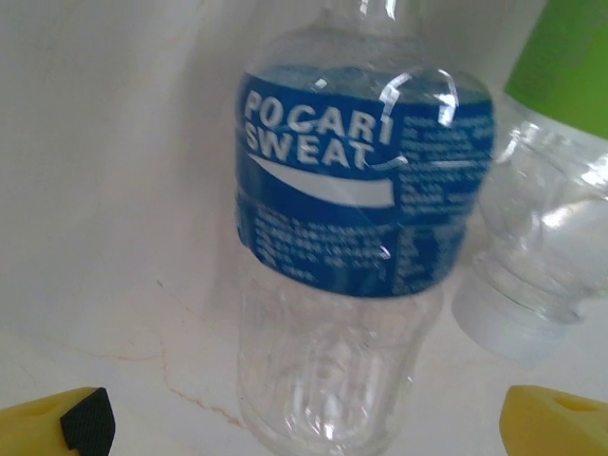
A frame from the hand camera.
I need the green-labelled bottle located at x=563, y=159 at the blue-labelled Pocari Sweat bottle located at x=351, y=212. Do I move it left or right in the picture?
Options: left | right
left
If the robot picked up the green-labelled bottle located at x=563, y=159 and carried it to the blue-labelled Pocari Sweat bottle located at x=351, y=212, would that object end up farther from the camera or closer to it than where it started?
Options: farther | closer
closer
